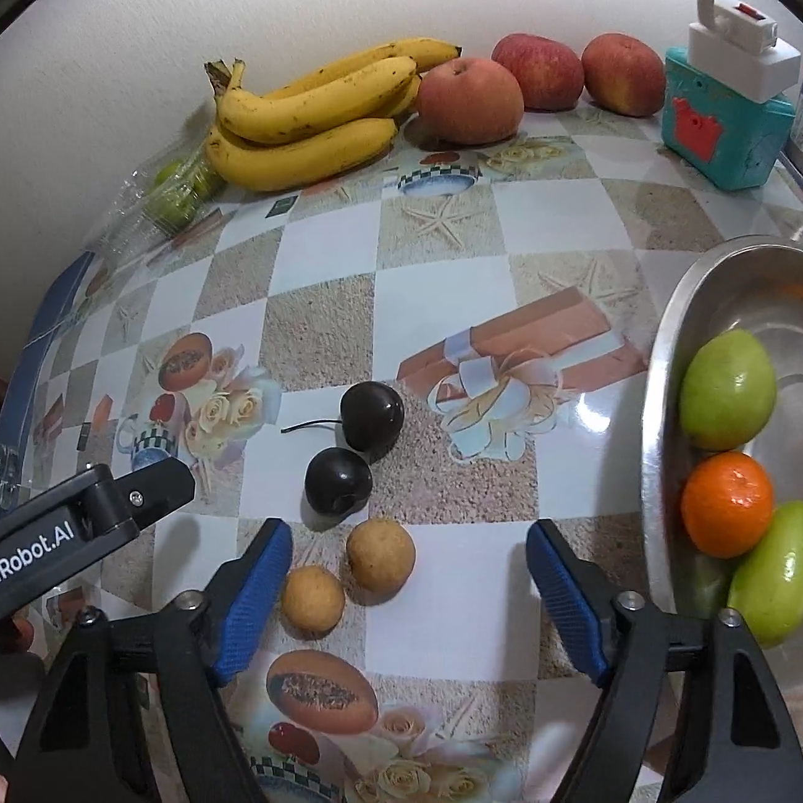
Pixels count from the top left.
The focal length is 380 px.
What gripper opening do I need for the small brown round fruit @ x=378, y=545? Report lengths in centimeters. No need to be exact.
Around 2 cm, I'd say.
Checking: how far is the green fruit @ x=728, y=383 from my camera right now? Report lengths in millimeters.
About 93 mm from the camera.
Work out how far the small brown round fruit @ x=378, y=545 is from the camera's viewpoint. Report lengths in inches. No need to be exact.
The small brown round fruit @ x=378, y=545 sits about 5 in away.
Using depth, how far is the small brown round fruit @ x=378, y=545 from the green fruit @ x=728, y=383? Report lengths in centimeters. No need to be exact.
They're about 13 cm apart.
